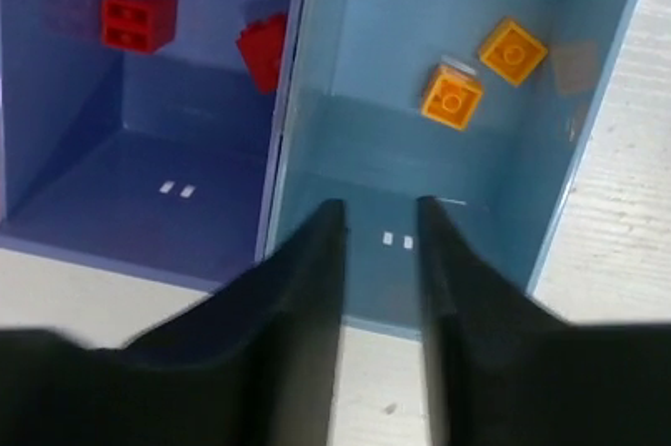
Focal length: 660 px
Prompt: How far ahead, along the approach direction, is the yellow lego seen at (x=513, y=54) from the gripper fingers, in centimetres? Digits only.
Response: 7.5

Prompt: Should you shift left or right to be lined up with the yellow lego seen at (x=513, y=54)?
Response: right

